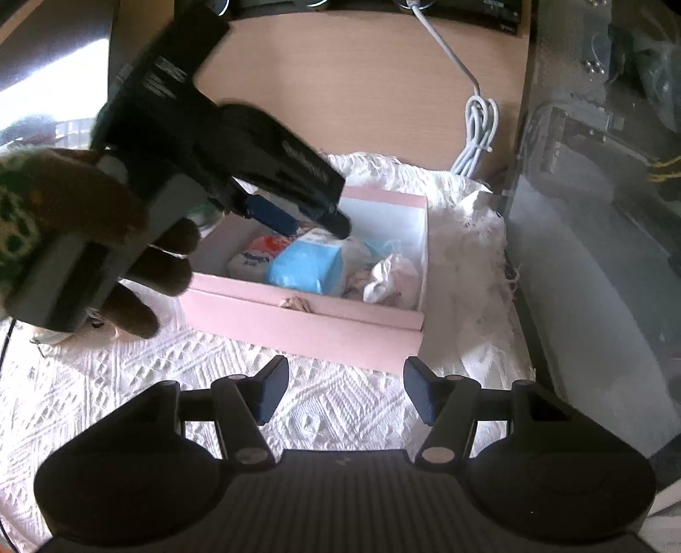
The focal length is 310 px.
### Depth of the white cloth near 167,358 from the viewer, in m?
roughly 0.240 m

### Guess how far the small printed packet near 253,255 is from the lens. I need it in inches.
roughly 12.3 in

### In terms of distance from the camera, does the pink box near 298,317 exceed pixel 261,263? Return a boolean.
false

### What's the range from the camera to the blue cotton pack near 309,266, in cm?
roughly 26.6 cm

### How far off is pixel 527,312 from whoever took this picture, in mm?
roughly 255 mm

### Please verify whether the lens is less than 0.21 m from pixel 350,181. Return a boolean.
false

